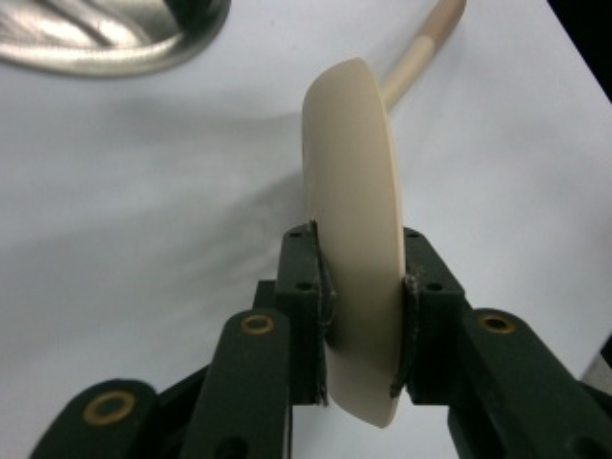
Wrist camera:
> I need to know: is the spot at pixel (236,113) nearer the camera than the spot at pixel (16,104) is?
No.
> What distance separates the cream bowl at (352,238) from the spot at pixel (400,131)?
About 16.9cm.
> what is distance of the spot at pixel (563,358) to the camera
About 24.5cm.
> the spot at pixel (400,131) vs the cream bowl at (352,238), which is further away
The spot at pixel (400,131).
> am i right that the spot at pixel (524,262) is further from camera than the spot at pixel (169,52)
Yes.
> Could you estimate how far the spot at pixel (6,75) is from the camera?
About 14.0cm.
